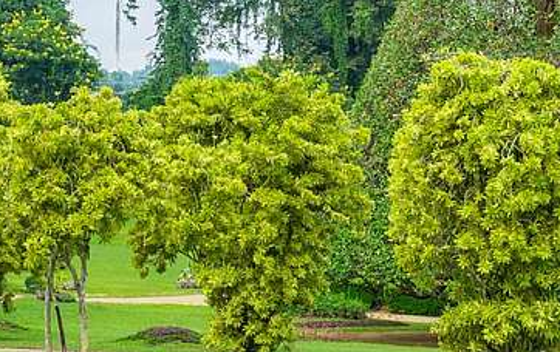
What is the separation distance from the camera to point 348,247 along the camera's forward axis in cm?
2762

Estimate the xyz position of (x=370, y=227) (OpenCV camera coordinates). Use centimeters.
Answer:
(214, 123, 2749)

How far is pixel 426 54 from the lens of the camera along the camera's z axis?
26.9m

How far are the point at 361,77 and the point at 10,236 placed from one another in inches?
1694

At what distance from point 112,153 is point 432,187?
14.2 feet

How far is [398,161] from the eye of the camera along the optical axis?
52.7ft

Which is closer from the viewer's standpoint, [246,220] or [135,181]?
[135,181]

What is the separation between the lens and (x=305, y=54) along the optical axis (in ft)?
190

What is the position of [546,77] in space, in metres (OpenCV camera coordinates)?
(3.53, -1.31, 15.43)

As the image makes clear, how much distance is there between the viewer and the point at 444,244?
15.8 m

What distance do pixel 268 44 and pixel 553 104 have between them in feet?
152

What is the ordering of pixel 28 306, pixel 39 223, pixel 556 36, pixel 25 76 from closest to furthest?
pixel 39 223
pixel 556 36
pixel 28 306
pixel 25 76

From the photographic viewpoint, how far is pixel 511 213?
1501cm

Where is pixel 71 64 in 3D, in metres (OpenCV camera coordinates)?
(-10.20, -5.50, 55.21)

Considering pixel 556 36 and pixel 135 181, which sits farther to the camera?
pixel 556 36

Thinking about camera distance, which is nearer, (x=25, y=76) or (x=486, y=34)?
(x=486, y=34)

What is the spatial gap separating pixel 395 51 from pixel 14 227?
1512 cm

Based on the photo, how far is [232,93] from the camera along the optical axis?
21.8m

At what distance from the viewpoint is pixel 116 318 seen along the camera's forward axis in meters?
32.0

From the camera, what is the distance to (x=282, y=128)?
69.7 ft

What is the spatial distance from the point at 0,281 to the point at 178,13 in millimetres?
37994

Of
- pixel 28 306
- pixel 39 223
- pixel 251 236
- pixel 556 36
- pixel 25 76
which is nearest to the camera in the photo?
pixel 39 223

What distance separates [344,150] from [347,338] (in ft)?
26.2
